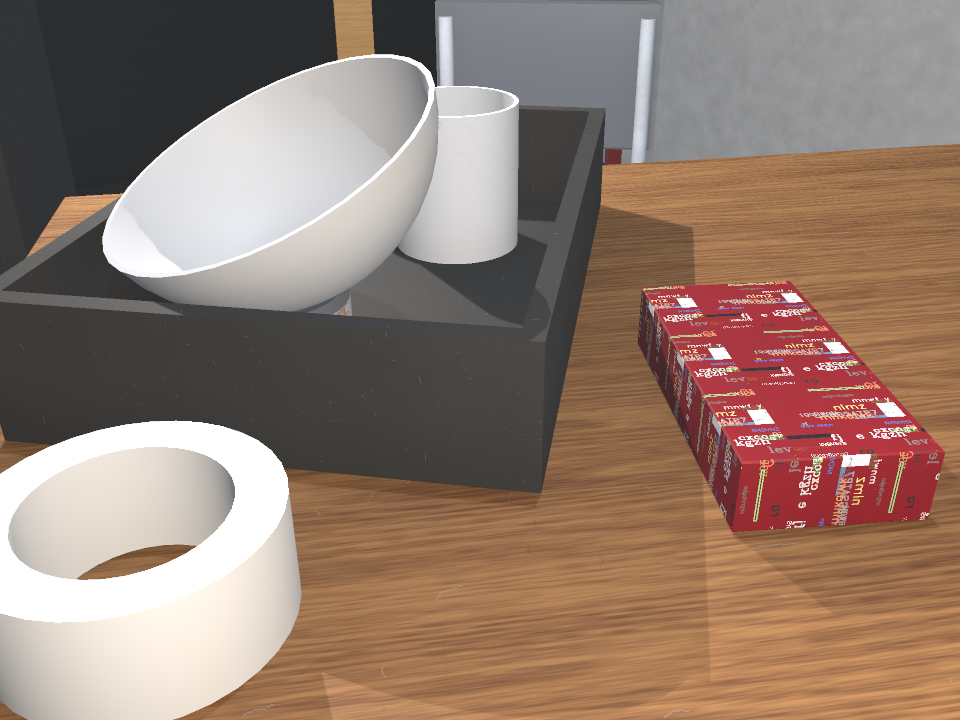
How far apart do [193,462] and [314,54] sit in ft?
12.37

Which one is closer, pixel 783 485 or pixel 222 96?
pixel 783 485

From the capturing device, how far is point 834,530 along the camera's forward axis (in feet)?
1.32

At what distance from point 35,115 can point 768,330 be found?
2.29m

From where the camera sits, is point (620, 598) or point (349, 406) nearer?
point (620, 598)

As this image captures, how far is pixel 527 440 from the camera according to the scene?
414 mm

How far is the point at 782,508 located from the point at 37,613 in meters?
0.28

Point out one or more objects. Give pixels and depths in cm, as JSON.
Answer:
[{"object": "mug", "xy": [470, 180], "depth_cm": 61.9}, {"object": "bowl", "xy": [283, 187], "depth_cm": 56.2}]

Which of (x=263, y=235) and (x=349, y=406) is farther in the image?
(x=263, y=235)

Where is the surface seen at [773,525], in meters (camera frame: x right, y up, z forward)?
(0.121, -0.068, 0.400)

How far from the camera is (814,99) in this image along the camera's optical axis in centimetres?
293.3

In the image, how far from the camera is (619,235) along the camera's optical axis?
69.6cm

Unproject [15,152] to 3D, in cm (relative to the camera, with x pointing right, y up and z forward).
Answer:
(-103.8, 46.4, 216.5)

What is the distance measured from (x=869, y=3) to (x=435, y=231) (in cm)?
252.2

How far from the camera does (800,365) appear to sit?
452 millimetres

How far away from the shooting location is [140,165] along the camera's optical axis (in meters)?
3.62

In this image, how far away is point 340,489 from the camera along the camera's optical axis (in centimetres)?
43.0

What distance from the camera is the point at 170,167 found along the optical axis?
54.0 cm
